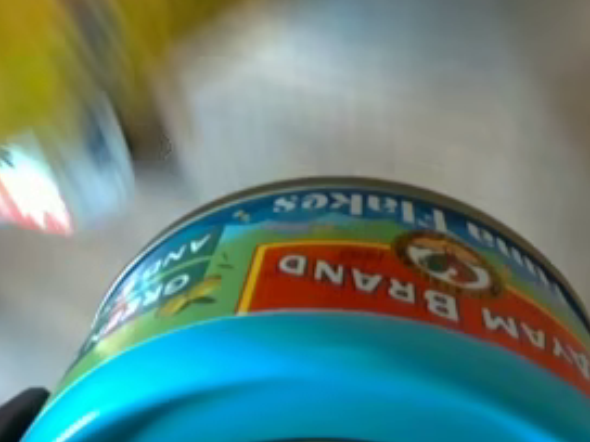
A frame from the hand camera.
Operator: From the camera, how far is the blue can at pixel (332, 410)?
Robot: 63 mm
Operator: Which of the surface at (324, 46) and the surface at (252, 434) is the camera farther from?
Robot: the surface at (324, 46)
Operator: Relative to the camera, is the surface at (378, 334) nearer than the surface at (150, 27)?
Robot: yes
